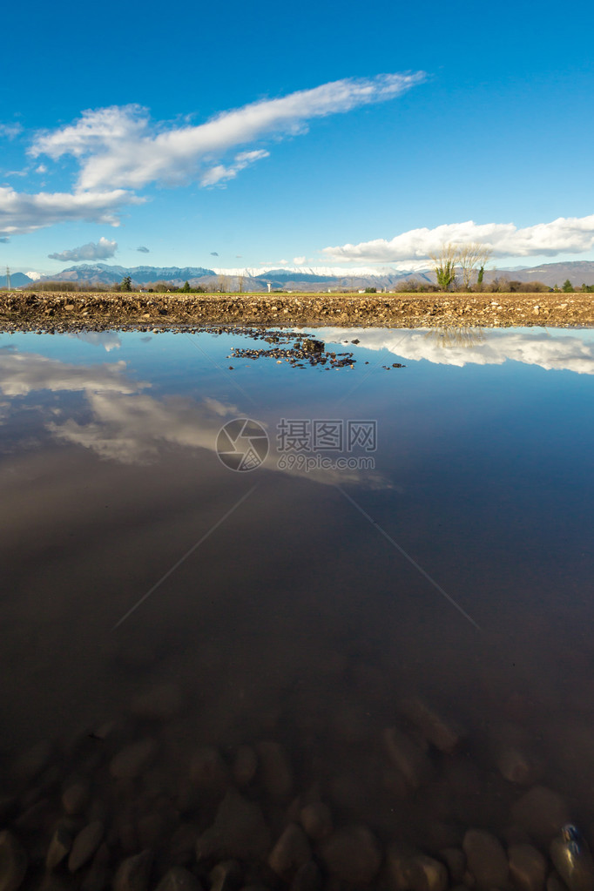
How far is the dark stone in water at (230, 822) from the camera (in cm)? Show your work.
Endpoints: (198, 840), (270, 840)
True size: about 9.6 cm
Size in pixels = 270 - 198 = 72 px
Focal length: about 530 px
Depth = focal length * true size / size in pixels = 530 * 9.6 / 72 = 70.7 cm
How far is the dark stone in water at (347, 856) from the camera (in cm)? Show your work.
Endpoints: (353, 825), (353, 886)
True size: about 7.8 cm
Size in pixels = 886 - 825 = 61 px
Depth = focal length * true size / size in pixels = 530 * 7.8 / 61 = 67.8 cm
